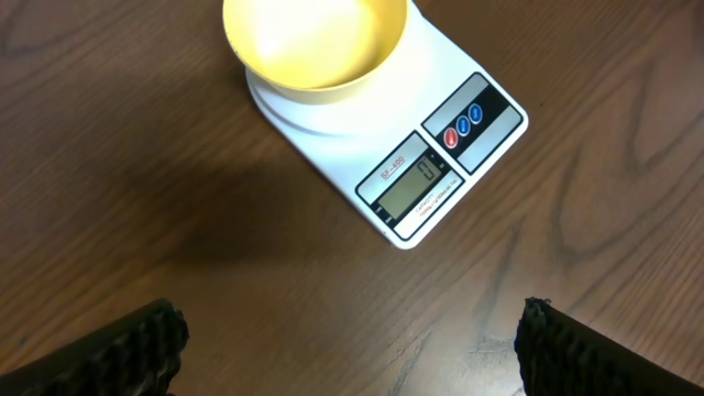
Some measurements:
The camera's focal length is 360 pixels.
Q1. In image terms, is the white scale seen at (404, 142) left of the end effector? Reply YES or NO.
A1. NO

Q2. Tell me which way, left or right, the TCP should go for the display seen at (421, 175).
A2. Right

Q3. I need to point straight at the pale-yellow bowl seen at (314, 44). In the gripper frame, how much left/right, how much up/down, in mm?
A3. 31 mm left and 58 mm up

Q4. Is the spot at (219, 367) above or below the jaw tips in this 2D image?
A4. Below

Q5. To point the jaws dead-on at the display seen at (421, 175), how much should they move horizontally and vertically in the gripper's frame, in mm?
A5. 51 mm right and 31 mm down

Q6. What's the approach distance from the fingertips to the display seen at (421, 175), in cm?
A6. About 18 cm

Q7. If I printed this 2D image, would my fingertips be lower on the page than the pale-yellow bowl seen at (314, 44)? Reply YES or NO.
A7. YES

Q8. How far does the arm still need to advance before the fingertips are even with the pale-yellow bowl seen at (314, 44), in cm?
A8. About 22 cm

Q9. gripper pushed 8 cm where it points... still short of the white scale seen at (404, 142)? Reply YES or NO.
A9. YES

